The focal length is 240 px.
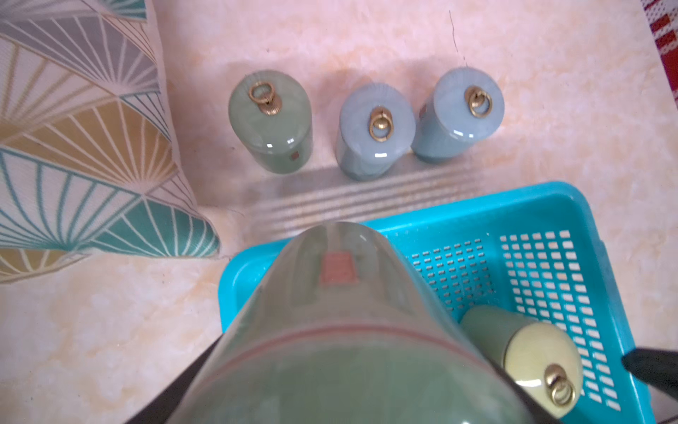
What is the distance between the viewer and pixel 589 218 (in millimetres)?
233

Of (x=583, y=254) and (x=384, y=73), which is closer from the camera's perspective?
(x=583, y=254)

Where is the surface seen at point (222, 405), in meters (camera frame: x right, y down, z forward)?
(-0.031, 0.048, 0.062)

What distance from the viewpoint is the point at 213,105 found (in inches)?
12.44

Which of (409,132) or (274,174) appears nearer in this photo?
(409,132)

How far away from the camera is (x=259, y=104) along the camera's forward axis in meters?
0.226

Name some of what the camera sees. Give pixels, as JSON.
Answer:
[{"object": "pale green tea canister", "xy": [337, 330]}]

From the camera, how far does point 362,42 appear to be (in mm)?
352

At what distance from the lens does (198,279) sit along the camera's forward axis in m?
0.286

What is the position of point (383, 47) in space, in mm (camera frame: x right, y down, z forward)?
(62, -226, 354)

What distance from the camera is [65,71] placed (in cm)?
17.4

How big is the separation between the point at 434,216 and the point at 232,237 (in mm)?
237

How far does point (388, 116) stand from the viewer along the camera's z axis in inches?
9.22

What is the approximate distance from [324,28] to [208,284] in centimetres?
36.4

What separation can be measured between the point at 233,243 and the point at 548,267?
369 mm

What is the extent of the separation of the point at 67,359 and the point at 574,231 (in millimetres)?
561

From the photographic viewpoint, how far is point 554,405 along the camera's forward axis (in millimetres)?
215

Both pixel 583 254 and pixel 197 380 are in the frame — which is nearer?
pixel 197 380
